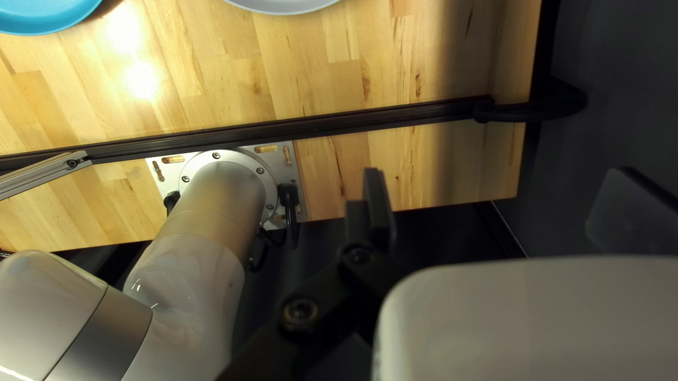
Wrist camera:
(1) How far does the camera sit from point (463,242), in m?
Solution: Around 0.625 meters.
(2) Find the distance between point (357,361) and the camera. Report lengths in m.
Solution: Maybe 0.409 meters.
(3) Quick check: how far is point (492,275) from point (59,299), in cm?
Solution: That's roughly 24.6 centimeters.
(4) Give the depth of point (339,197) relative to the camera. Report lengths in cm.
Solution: 50.5 centimeters, roughly.
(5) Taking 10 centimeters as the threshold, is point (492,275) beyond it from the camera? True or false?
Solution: false
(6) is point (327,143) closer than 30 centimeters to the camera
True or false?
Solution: false
